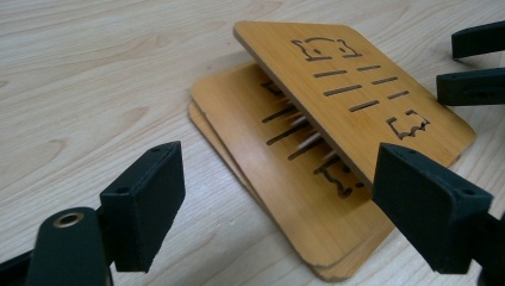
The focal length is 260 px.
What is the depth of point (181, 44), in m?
0.207
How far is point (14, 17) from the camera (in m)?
0.198
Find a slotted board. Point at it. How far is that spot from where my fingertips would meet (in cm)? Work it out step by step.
Where the fingertips would meet: pixel (274, 160), depth ≈ 11.4 cm
Slotted board: pixel (301, 181), depth ≈ 14.9 cm
Ahead = object depth - fingertip depth = 14.9 - 11.4 = 3.5 cm
Right of the fingertips ≈ 1.9 cm
Down from the fingertips ≈ 1.5 cm
Distance = √(ahead² + right² + down²) = √(3.5² + 1.9² + 1.5²) = 4.3 cm
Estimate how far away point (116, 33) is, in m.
0.204
